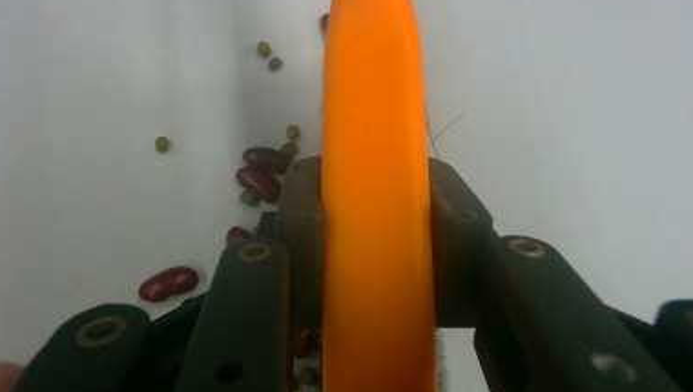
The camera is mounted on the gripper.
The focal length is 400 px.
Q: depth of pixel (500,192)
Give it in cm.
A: 15.6 centimeters
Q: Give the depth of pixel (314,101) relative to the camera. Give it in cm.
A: 14.0 centimeters
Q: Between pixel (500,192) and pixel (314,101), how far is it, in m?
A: 0.080 meters
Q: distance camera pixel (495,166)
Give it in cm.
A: 15.7 centimeters
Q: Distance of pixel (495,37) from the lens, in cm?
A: 17.0 centimeters
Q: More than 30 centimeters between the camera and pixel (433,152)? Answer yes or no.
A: No
